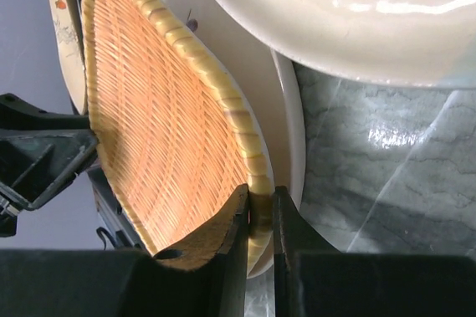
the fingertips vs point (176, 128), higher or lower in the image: lower
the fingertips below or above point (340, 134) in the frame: below
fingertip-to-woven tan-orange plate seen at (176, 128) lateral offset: left 5.8 centimeters
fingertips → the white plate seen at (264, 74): 5.7 centimeters
